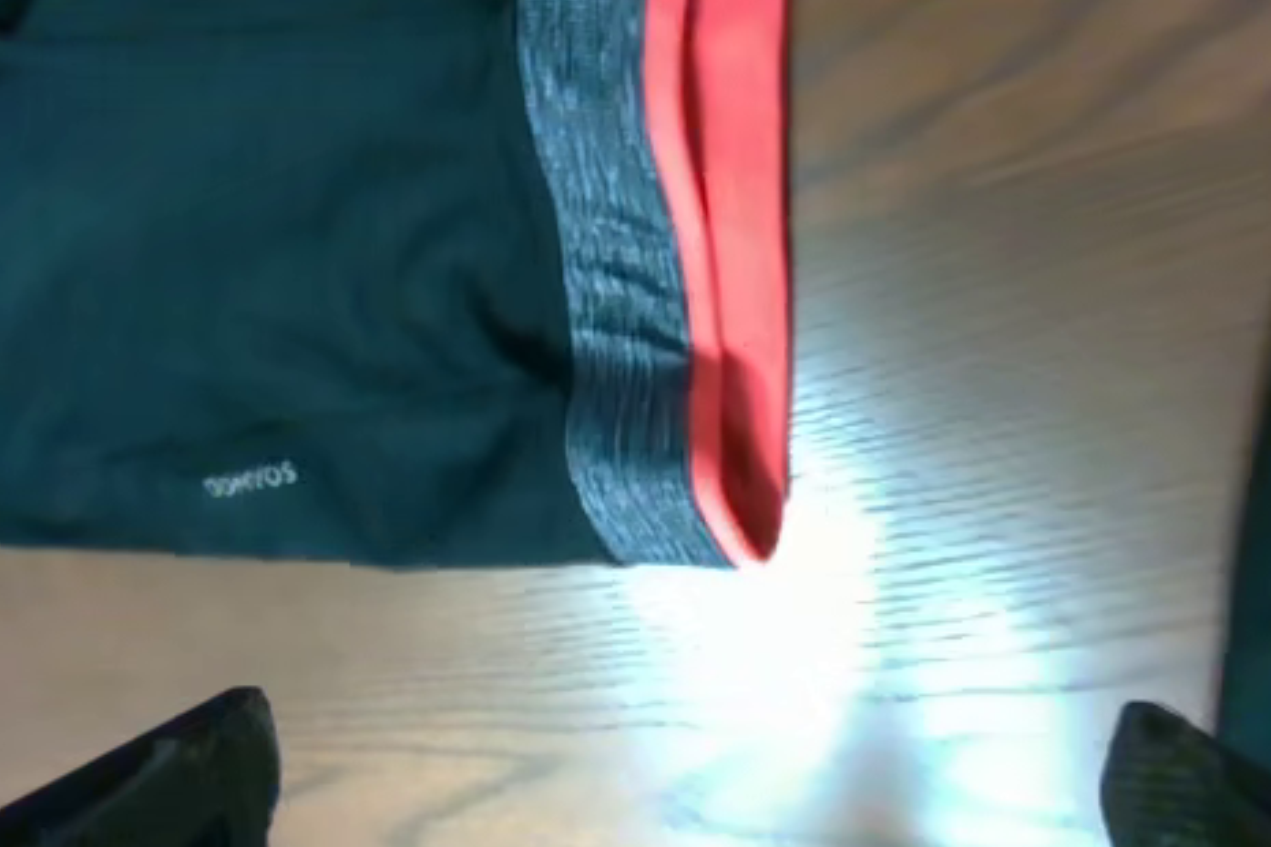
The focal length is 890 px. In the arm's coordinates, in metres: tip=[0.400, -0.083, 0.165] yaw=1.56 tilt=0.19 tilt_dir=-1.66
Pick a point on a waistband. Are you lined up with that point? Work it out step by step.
Waistband: pixel (676, 255)
Where the gripper would land: (811, 325)
Error right in the picture ≈ -0.038 m
Error up in the picture ≈ 0.019 m
Picture right, in the arm's axes = (cos(yaw), sin(yaw)) = (cos(1.56), sin(1.56)) = (0.011, 1.000)
Picture up, in the arm's axes = (-sin(yaw), cos(yaw)) = (-1.000, 0.011)
Move = error right × picture right + error up × picture up = -0.038 × (0.011, 1.000) + 0.019 × (-1.000, 0.011) = (-0.019, -0.038) m
Target = tip + move = (0.400, -0.083) + (-0.019, -0.038) = (0.381, -0.121) m
Distance to move = √((-0.019)² + (-0.038)²) = 0.042 m
Lined up (within 0.02 m)? 0.042 ≥ 0.02, so no
